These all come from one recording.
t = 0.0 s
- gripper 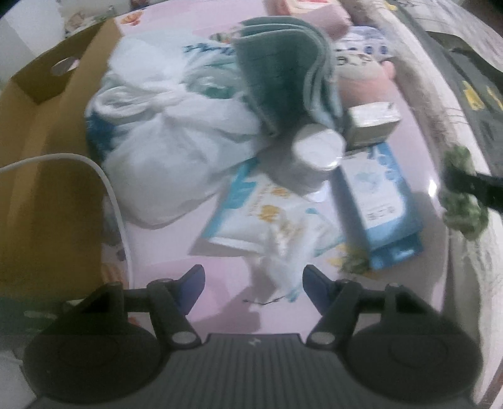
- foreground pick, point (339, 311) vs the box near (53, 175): point (339, 311)
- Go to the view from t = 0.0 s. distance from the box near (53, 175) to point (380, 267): 34.2 cm
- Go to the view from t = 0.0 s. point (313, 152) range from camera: 19.9 cm
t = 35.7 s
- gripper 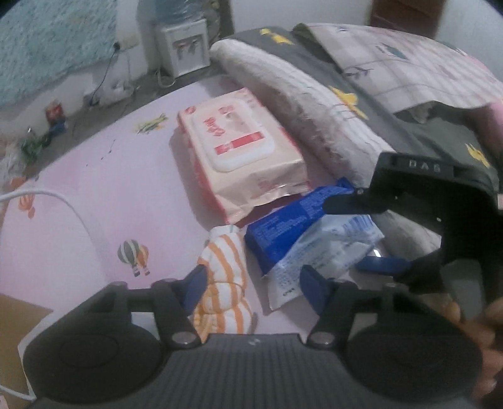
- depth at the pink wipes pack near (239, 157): 24.7 cm
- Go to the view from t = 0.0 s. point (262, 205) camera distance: 20.9 cm
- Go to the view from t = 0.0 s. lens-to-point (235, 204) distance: 21.0 cm
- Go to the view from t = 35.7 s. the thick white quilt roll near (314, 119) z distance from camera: 25.1 cm
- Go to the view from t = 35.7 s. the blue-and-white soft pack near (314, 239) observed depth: 19.7 cm
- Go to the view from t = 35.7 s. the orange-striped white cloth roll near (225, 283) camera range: 19.3 cm
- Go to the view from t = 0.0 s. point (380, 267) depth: 21.6 cm
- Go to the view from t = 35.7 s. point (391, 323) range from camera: 6.1 cm
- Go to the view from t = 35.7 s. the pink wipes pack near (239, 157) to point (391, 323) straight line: 21.7 cm
